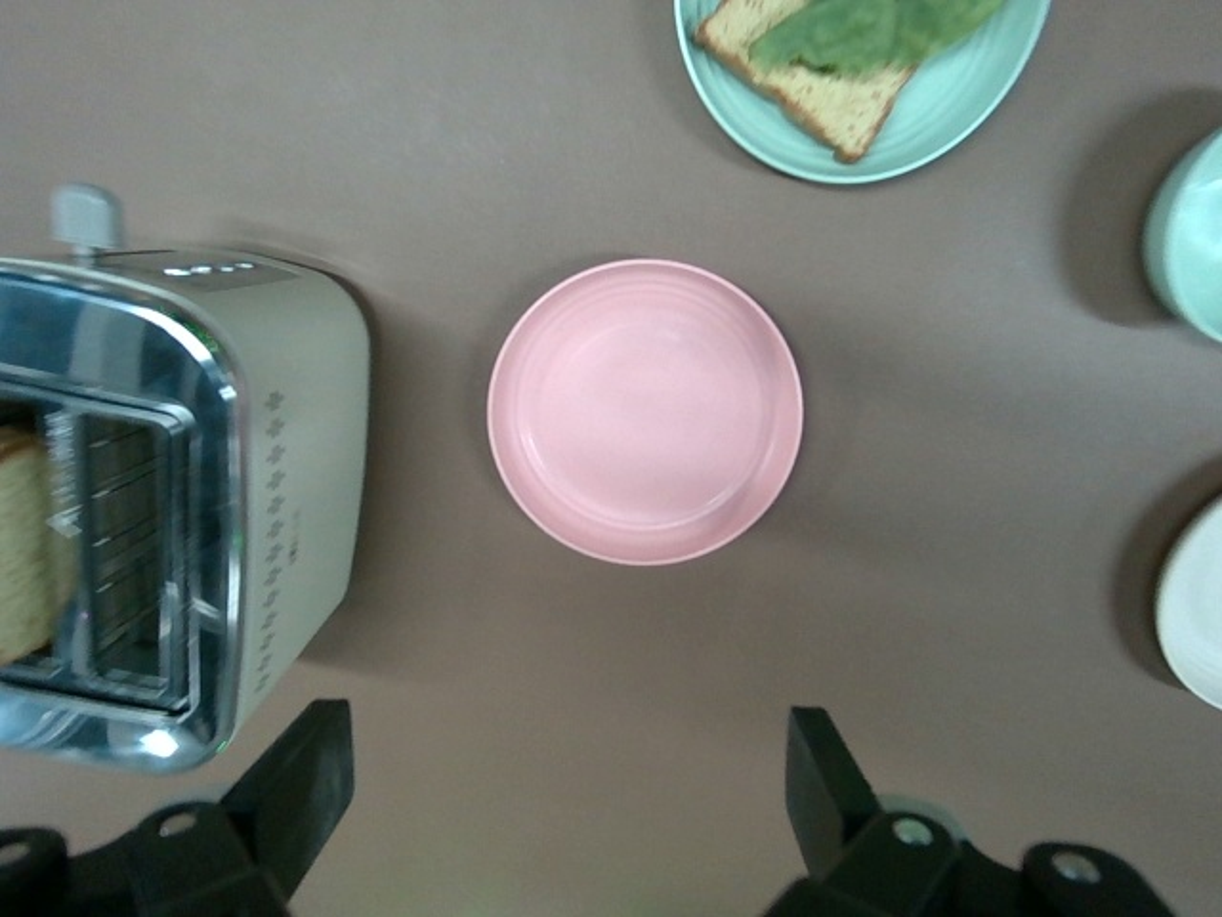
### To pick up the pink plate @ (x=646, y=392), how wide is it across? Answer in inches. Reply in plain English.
For the pink plate @ (x=646, y=392), the width is 7.8 in.

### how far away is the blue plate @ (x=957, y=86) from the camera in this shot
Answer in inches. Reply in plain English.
In this image, the depth of the blue plate @ (x=957, y=86) is roughly 16.3 in.

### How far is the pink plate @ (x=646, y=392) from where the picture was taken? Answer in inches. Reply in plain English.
Relative to the camera, the pink plate @ (x=646, y=392) sits at a depth of 19.1 in.

